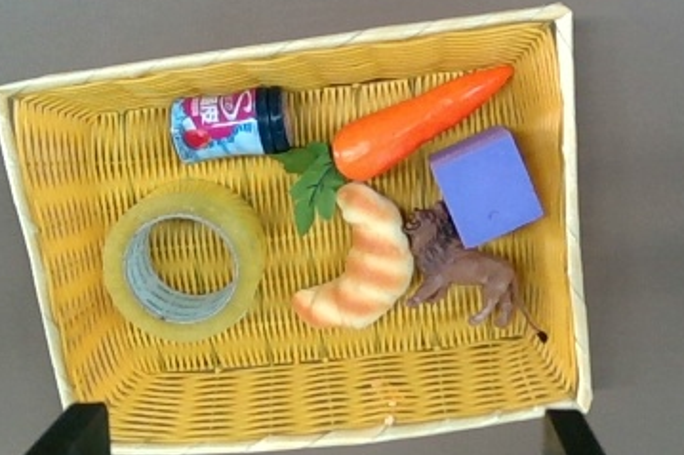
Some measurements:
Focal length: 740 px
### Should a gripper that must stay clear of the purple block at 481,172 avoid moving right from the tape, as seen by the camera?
yes

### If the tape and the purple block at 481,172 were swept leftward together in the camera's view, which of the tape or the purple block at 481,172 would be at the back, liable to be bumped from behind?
the purple block

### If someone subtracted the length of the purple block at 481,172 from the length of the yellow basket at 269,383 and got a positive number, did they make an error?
no

